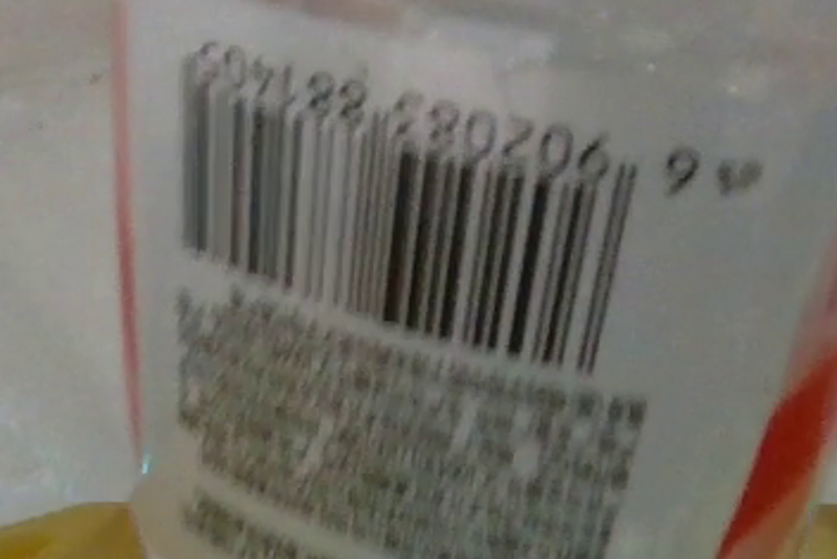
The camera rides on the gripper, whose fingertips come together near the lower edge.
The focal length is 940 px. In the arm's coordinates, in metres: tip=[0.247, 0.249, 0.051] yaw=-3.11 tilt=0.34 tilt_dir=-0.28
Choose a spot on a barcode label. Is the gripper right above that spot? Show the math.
Barcode label: pixel (419, 360)
Where the gripper would land: (474, 550)
Gap right in the image ≈ 0.005 m, after correcting for the viewing angle (in raw pixels, the point is left of the landing spot)
Gap up in the image ≈ 0.036 m
Image right, in the arm's axes = (cos(yaw), sin(yaw)) = (cos(-3.11), sin(-3.11)) = (-1.000, -0.032)
Image up, in the arm's axes = (-sin(yaw), cos(yaw)) = (0.032, -1.000)
Move = gap right * image right + gap up * image up = 0.005 * (-1.000, -0.032) + 0.036 * (0.032, -1.000) = (-0.004, -0.036) m
Goal = tip + move = (0.247, 0.249) + (-0.004, -0.036) = (0.243, 0.213) m
Distance to move = sqrt((-0.004)^2 + (-0.036)^2) = 0.036 m
Lined up (within 0.02 m)? 0.036 >= 0.02, so no
